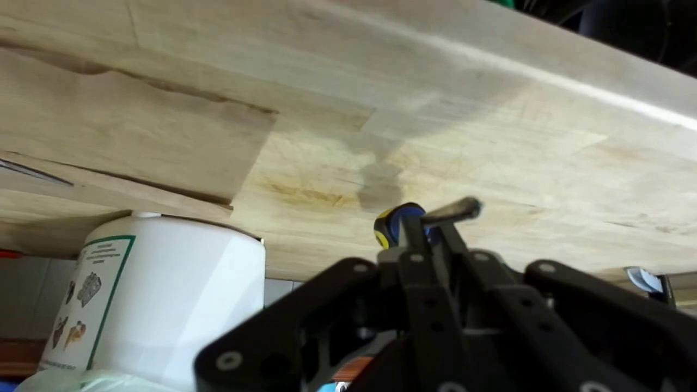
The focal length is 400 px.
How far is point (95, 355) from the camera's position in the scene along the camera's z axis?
29.1 cm

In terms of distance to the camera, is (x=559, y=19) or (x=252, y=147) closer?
(x=252, y=147)

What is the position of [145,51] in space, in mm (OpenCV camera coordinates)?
(-72, -51, 140)

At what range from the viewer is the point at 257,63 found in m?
0.143

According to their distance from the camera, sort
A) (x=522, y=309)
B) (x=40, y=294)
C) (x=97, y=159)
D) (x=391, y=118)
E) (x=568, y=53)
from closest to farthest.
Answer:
(x=522, y=309), (x=568, y=53), (x=391, y=118), (x=97, y=159), (x=40, y=294)

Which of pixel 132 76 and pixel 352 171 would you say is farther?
pixel 352 171

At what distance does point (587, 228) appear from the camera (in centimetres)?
32.4

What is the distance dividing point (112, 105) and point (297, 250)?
0.315m

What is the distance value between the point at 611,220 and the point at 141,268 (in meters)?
0.364

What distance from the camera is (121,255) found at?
0.324m

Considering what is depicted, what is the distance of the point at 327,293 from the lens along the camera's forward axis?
0.107 meters

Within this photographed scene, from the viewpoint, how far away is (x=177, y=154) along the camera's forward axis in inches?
8.59

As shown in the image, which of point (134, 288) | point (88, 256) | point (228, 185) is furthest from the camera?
point (88, 256)

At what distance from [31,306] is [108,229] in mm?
454

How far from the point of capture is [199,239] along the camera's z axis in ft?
1.149

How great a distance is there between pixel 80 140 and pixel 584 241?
390 mm

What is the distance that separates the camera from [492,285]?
0.107m

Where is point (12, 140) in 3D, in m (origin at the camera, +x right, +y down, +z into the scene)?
(-0.179, -0.030, 0.211)

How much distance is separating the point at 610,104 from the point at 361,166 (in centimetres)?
12.0

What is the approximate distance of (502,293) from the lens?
101 mm

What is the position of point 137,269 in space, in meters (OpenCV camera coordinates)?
(-0.170, 0.057, 0.318)

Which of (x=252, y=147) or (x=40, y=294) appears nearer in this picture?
(x=252, y=147)

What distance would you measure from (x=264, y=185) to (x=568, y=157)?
0.589ft
